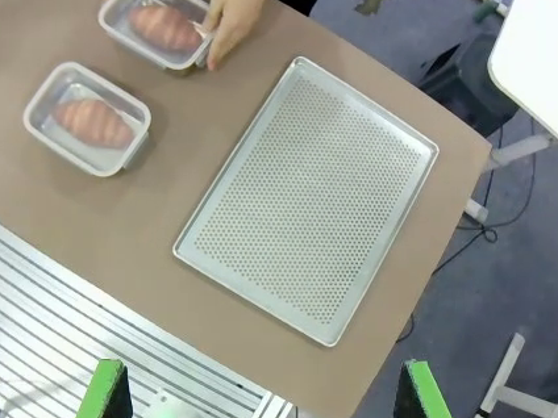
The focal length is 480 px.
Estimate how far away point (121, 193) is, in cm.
74.6
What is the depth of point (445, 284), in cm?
172.8
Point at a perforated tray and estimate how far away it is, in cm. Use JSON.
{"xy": [295, 224], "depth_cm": 77.7}
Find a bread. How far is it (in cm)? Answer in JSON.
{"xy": [91, 121], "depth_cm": 70.6}
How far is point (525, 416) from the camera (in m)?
1.743
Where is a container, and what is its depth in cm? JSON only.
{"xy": [70, 83], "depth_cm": 73.0}
